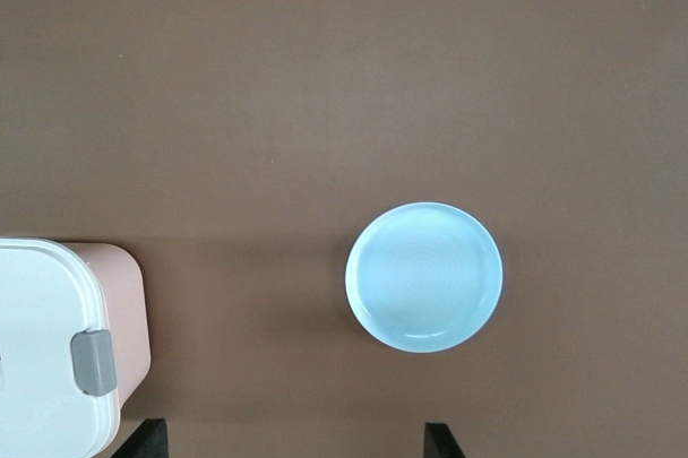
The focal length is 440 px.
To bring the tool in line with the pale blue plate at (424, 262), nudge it right.
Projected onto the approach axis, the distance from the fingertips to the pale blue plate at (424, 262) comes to 37.3 cm.
